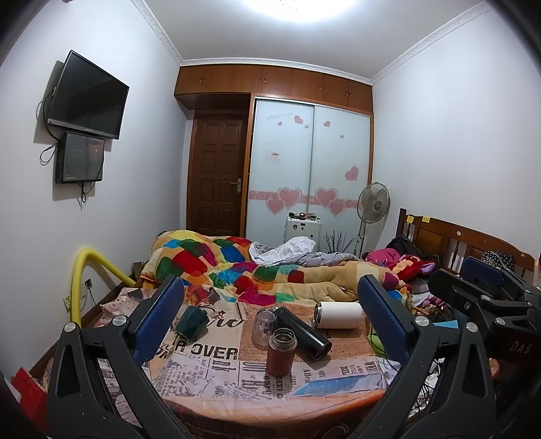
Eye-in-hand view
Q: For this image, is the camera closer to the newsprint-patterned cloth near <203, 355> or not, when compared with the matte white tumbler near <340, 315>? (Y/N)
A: Y
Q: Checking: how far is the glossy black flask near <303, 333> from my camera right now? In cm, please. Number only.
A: 46.4
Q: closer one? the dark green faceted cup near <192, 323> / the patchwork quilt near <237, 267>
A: dark green faceted cup
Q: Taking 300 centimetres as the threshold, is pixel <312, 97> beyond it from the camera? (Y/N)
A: N
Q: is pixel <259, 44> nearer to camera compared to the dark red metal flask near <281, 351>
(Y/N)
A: N
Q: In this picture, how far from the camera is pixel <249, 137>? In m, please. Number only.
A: 2.267
